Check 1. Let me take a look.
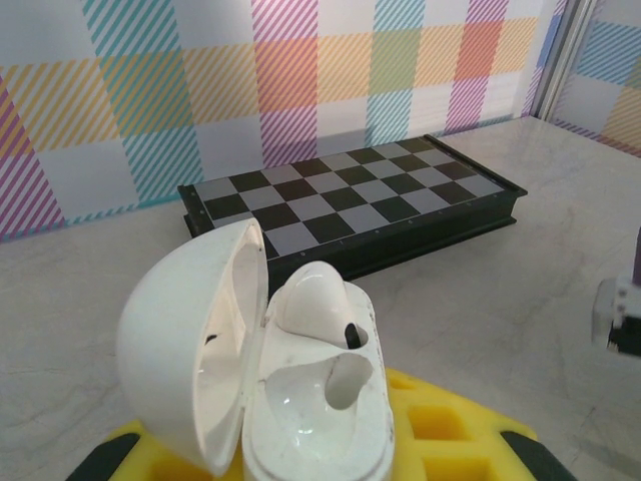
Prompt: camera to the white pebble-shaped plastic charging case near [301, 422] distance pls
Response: Roughly 2.2 inches.

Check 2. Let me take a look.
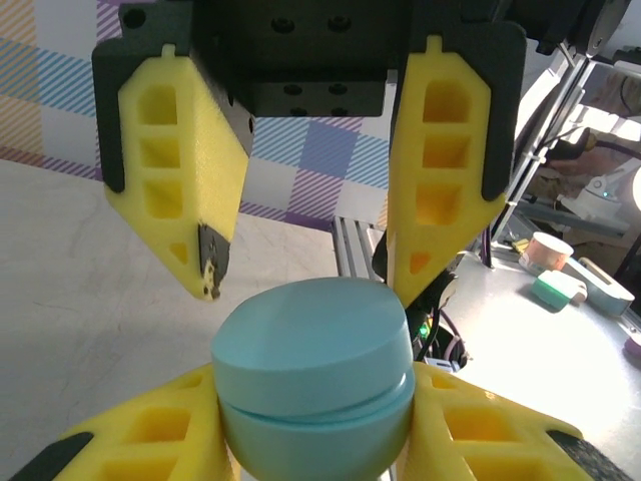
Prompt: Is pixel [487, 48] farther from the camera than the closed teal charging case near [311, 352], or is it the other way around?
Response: That would be pixel [487, 48].

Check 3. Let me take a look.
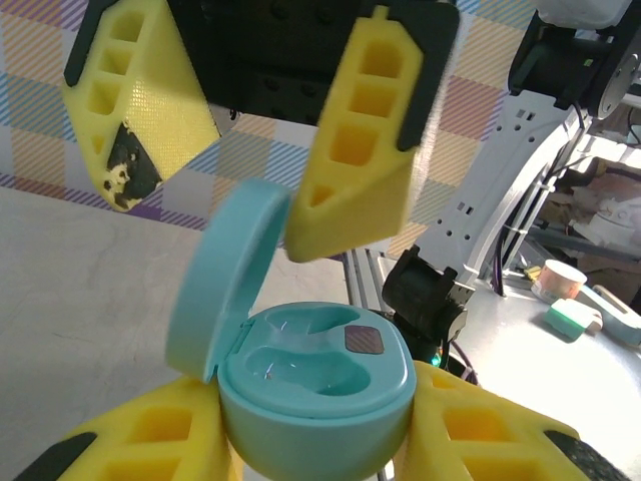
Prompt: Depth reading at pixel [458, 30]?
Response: It's about 3.7 inches away.

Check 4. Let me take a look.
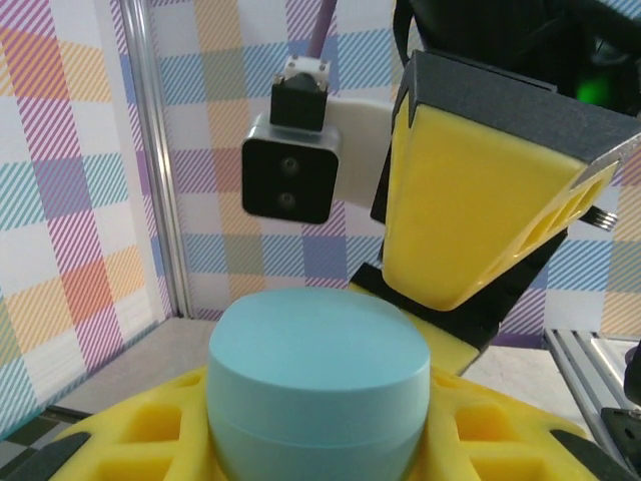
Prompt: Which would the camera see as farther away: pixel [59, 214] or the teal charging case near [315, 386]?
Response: Pixel [59, 214] is more distant.

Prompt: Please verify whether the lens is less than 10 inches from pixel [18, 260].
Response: no

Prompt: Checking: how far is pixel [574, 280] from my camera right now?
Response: Depth: 25.9 inches.

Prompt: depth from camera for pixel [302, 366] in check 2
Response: I'd estimate 2.4 inches.

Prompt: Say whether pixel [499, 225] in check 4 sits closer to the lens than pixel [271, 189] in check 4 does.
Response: yes

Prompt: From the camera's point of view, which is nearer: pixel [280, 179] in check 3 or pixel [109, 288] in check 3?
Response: That would be pixel [109, 288] in check 3.

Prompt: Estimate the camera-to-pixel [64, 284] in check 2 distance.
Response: I'd say 16.4 inches.

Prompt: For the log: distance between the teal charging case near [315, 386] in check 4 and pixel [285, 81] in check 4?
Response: About 5.4 inches apart.

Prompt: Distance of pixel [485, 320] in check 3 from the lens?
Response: Approximately 25.5 inches.

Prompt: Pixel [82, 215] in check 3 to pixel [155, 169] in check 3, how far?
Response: About 22.8 inches.

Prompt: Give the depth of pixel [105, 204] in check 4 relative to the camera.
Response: Roughly 27.6 inches.

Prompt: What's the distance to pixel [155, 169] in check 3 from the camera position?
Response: 5.0 inches from the camera.

